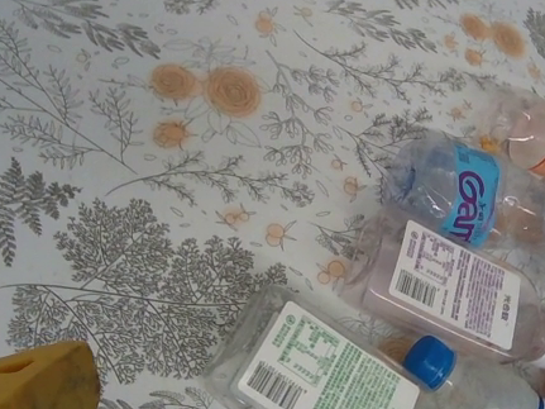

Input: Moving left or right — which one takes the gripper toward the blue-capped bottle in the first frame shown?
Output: right
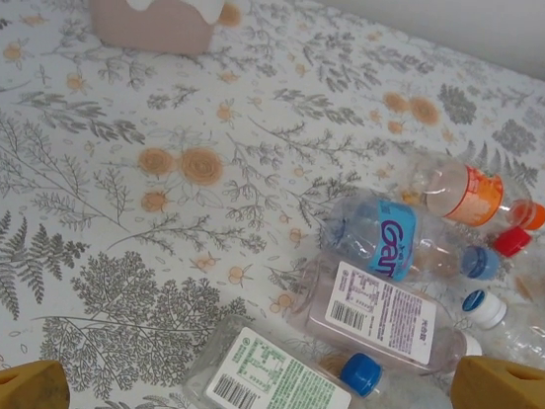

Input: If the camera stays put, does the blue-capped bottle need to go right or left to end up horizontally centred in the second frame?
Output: left
